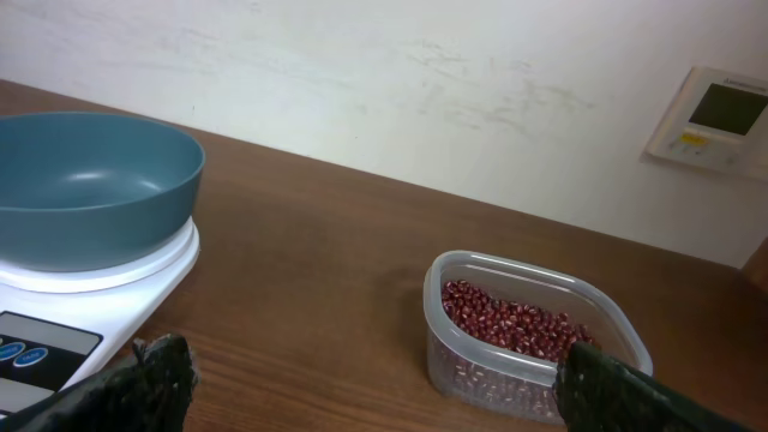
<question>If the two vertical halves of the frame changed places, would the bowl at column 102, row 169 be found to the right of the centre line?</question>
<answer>yes</answer>
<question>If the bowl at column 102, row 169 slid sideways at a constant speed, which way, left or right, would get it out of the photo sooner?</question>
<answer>left</answer>
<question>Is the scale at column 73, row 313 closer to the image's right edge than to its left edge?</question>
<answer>no</answer>
